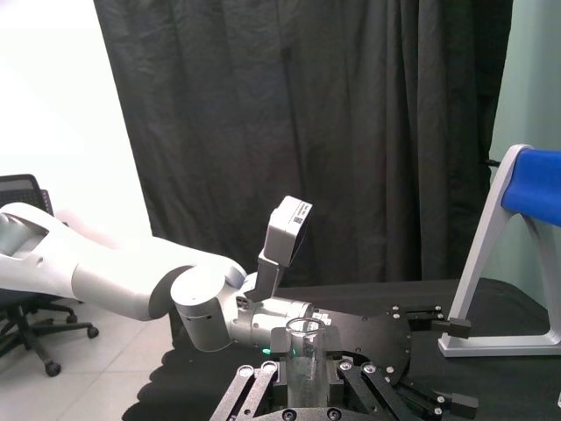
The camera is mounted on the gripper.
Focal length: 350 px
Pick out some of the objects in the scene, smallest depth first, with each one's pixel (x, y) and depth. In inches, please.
- blue and white stand: [527, 182], 14.8 in
- black curtain: [378, 115], 39.6 in
- black office chair: [15, 305], 68.0 in

